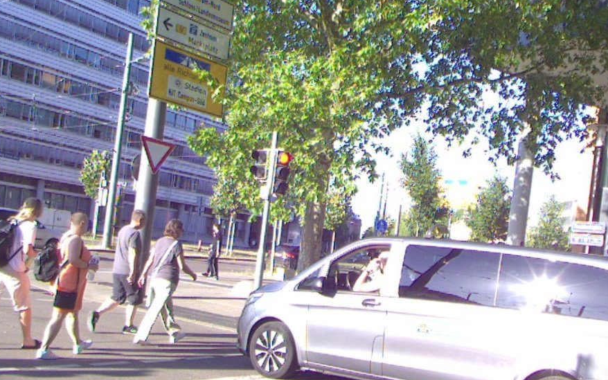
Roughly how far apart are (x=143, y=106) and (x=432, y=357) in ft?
236

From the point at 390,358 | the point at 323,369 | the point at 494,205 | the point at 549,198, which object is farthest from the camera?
the point at 549,198

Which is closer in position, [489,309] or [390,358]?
[489,309]

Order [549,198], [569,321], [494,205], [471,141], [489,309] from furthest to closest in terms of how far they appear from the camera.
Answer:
[549,198], [494,205], [471,141], [489,309], [569,321]

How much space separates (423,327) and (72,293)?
3.90 metres

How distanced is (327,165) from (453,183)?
33.4 meters

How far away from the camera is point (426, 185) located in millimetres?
37049

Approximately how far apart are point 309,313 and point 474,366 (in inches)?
82.6

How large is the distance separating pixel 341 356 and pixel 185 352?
273 centimetres

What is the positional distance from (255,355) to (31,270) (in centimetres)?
267

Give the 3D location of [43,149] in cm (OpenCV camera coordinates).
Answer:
(-2404, -346, 6660)

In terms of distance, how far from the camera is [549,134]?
19659 mm

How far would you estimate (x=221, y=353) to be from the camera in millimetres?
9631

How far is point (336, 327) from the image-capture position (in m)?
7.60

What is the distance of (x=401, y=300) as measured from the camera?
719 cm

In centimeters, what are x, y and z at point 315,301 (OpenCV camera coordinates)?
(14, 125, 787)

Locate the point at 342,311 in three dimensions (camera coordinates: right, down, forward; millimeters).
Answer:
(442, 1312, 7595)

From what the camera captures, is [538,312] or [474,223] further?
[474,223]

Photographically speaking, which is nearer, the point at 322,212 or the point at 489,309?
the point at 489,309

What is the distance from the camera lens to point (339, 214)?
50277 millimetres

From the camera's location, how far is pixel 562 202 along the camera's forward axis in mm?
52128

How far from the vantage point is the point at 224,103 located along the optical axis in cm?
1850

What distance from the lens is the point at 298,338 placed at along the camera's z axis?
7899 millimetres
